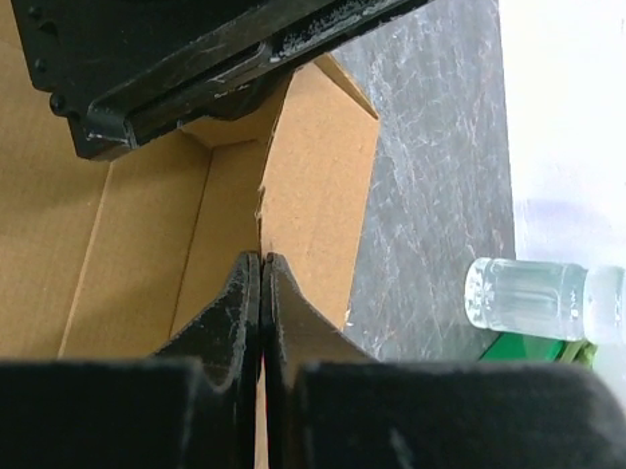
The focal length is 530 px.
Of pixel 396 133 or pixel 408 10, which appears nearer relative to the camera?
pixel 408 10

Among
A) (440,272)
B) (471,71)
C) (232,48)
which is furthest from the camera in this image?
(471,71)

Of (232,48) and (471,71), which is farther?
(471,71)

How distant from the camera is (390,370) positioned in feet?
0.116

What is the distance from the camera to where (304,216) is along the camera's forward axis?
0.162m

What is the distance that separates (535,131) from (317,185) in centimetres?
49.9

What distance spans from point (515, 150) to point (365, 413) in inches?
23.93

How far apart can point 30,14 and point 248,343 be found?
0.080m

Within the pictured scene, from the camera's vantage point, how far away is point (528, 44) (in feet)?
1.863

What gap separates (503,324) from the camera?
48.4cm

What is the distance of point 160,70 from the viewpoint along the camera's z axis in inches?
3.65

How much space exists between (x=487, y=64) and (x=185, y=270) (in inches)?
16.41

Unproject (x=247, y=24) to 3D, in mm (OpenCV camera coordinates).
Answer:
(-11, -36, 88)

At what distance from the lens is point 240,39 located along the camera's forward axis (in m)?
0.091

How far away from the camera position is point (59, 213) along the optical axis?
0.188 meters

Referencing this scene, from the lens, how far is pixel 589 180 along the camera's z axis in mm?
575

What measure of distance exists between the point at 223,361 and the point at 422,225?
35.7 centimetres

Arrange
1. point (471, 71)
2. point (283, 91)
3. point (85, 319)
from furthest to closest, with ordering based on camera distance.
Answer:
point (471, 71) → point (85, 319) → point (283, 91)

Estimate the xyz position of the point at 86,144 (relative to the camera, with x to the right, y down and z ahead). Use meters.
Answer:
(-0.046, -0.018, 0.102)

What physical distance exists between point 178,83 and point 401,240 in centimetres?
30.4

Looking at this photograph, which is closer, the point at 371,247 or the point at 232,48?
the point at 232,48

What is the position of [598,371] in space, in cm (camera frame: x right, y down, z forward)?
(31.9, 15.3, 62.5)

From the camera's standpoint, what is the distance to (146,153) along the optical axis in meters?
0.213
